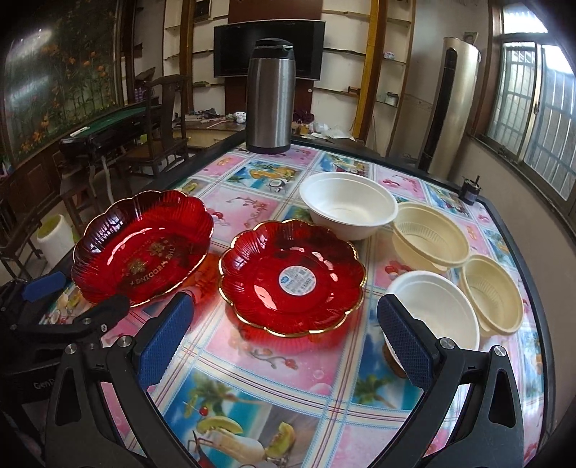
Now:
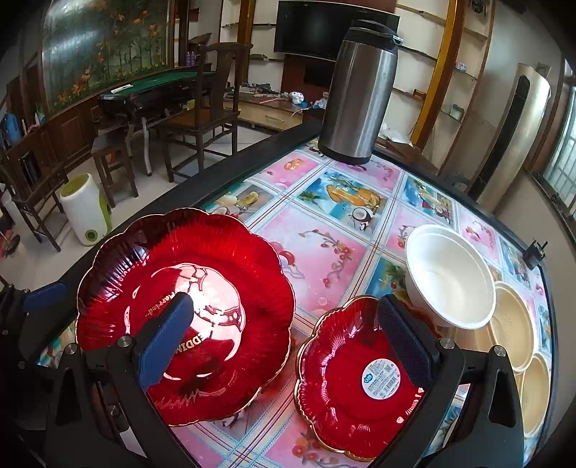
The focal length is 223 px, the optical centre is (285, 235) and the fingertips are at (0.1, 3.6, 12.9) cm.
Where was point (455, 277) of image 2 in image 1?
[361, 206]
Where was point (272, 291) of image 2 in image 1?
[202, 227]
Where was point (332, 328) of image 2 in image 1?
[245, 242]
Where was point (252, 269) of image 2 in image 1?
[191, 222]
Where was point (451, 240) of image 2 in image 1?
[352, 181]
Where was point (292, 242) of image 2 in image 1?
[221, 206]
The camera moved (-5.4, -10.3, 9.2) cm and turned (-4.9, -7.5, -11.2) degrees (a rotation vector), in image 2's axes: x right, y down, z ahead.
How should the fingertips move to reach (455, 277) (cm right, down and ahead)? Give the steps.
In image 1: (361, 206)
Lens distortion: too large to triangulate
Depth by eye ~ 24.4 cm
Right of the camera ~ 24.3 cm
Down from the camera ~ 6.0 cm
From the fingertips = (right, down, depth) - fingertips = (24.3, 6.0, 24.4) - (0.1, 3.6, 12.9) = (24.2, 2.4, 11.5) cm
Between the fingers? no
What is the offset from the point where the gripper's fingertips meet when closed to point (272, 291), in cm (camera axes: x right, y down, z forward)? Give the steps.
In image 1: (202, 227)
Lens distortion: small
Corrected for the turn = (202, 227) rotated by (4.9, 7.5, 11.2) degrees = (238, 196)
Disparity in y = 196 - 291 = -95 px
Pixels from centre = 196 - 235 = -39 px
Depth = (focal length * move down - pixels from centre * move ahead) / disparity = (223 * (-10.3) - (-39) * 9.2) / (-95) = (-2296.9 - (-358.8)) / (-95) = -1938.1 / (-95) = 20.4 cm
Right of the camera = (x - centre x) * depth / focal length = (272 - 285) * 20.4 / 223 = -1.2 cm
Down from the camera = (y - centre y) * depth / focal length = (291 - 235) * 20.4 / 223 = 5.1 cm
From the fingertips = (right, down, depth) - fingertips = (-1.2, 5.1, 20.4) - (0.1, 3.6, 12.9) = (-1.3, 1.5, 7.5) cm
Between the fingers? no
